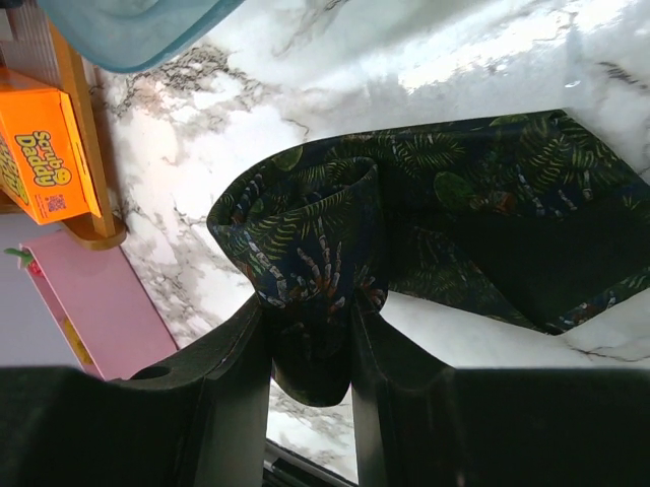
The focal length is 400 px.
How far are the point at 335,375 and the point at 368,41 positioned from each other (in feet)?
0.41

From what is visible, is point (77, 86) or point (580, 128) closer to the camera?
point (580, 128)

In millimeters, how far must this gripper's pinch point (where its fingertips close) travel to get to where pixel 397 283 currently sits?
48

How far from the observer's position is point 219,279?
303mm

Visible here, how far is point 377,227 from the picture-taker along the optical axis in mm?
137

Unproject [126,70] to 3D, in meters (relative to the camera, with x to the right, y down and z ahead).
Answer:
(-0.061, -0.054, 0.119)

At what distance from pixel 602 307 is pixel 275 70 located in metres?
0.17

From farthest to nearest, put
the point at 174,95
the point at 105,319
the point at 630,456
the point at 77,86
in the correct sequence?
the point at 105,319 → the point at 77,86 → the point at 174,95 → the point at 630,456

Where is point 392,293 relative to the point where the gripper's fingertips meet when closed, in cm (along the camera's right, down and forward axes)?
(3.8, 0.4, 4.8)

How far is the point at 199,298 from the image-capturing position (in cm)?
33.8

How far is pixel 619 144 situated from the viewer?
11.7 centimetres

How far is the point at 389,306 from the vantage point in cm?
20.1

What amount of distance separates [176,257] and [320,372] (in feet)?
0.82

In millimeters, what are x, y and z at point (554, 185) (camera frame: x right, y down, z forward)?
(70, -20, 122)

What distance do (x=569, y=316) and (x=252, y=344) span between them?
11.1 cm

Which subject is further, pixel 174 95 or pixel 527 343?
pixel 174 95

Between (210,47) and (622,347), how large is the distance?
0.23m

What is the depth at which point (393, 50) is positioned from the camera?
0.489ft

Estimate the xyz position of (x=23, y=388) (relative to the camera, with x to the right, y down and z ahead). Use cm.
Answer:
(-2.5, 1.2, 3.3)

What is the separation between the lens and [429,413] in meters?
0.04

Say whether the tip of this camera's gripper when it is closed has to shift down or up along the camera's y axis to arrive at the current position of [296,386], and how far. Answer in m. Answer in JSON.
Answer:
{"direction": "down", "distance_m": 0.026}

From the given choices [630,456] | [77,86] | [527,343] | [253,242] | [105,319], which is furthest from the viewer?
[105,319]

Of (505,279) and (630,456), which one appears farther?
(505,279)

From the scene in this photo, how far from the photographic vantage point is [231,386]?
0.243ft

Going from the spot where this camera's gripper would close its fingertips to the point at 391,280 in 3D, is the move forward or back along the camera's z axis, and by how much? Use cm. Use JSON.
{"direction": "forward", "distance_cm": 3.1}

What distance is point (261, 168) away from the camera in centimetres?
15.5

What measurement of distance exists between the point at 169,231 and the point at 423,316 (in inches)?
8.95
